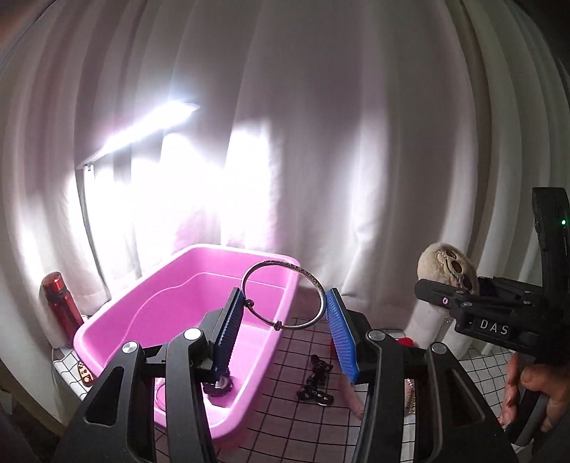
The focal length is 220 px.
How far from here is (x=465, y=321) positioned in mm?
96

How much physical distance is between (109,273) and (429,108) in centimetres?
79.8

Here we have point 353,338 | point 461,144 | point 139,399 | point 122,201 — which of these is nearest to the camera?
point 139,399

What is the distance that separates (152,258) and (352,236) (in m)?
0.525

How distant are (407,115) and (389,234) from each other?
0.215 meters

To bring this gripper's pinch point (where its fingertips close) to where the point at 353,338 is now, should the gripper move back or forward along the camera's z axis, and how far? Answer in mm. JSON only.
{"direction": "back", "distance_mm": 56}

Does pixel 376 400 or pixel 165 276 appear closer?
pixel 376 400

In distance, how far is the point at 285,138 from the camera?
1.169ft

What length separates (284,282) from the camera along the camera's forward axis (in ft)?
1.416

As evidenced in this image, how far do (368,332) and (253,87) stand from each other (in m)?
0.404

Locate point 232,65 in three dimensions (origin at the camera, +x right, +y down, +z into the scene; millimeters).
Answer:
(-103, -333, 314)

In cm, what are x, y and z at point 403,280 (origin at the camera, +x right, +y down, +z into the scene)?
(25.5, 8.9, 42.4)

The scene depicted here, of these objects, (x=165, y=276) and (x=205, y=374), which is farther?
(x=165, y=276)

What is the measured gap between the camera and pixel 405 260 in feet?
1.324

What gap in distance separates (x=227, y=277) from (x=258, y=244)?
0.340 feet

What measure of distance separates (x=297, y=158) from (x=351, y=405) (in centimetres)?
45.0

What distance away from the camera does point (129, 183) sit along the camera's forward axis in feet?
1.554

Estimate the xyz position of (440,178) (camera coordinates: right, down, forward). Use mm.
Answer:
(277, -108, 311)

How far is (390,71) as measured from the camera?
0.252 meters

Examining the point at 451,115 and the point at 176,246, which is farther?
the point at 176,246

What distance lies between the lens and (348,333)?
0.079 m

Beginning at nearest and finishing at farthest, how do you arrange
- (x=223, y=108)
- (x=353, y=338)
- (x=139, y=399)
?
(x=139, y=399), (x=353, y=338), (x=223, y=108)

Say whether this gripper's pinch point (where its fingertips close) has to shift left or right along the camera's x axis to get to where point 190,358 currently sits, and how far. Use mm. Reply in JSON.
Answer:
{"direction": "left", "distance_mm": 32}

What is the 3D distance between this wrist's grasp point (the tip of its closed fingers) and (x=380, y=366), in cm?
7.9

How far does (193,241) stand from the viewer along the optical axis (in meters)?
0.454

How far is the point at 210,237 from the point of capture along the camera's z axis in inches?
19.19

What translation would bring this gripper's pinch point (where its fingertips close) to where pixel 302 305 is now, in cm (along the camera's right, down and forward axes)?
(4.0, 12.5, 38.8)
